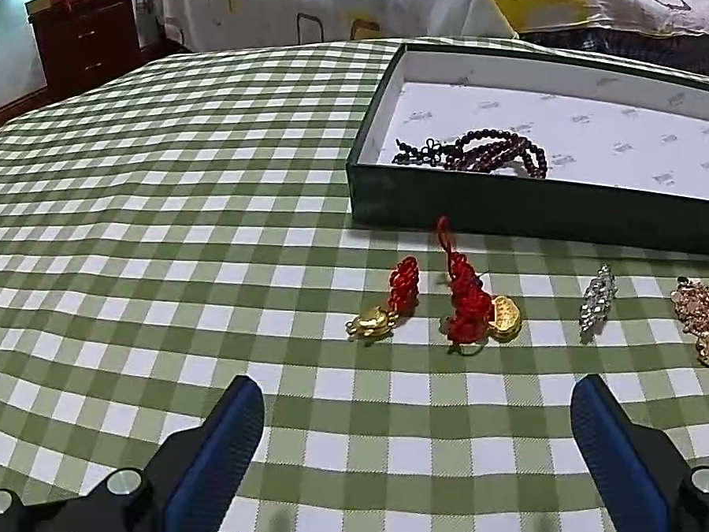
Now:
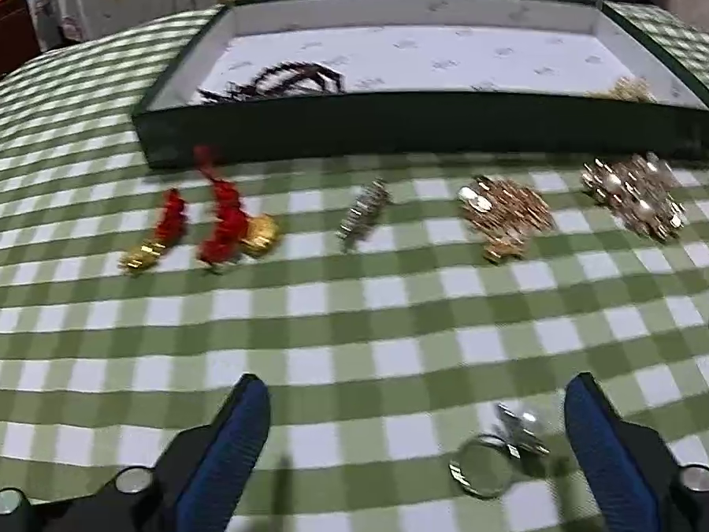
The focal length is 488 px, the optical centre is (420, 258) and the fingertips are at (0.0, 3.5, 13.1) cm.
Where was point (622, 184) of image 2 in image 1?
out of view
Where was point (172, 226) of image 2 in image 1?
[407, 295]
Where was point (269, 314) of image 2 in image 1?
[524, 401]
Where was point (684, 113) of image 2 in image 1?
out of view
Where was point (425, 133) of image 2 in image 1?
[638, 230]
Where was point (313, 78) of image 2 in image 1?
[520, 153]
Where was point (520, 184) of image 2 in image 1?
out of view
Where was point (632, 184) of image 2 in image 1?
out of view
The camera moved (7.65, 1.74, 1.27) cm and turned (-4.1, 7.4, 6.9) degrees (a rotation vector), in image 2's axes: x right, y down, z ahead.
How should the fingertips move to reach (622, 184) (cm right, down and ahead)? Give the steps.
Same point in image 1: out of view, so can't triangulate
Depth ≈ 21.3 cm
Right of the camera ≈ 9.5 cm
Down from the camera ≈ -3.5 cm
Offset = (right, down, depth) − fingertips = (9.5, -3.5, 21.3) − (0.0, 3.5, 13.1) = (9.5, -7.0, 8.2) cm
Between the fingers? no
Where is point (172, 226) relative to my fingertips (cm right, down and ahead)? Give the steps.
Same point in image 1: (407, 295)
Lens distortion: too large to triangulate
Depth ≈ 19.1 cm
Right of the camera ≈ -10.7 cm
Down from the camera ≈ -1.4 cm
Offset = (right, down, depth) − fingertips = (-10.7, -1.4, 19.1) − (0.0, 3.5, 13.1) = (-10.7, -4.9, 6.0) cm
Between the fingers? no
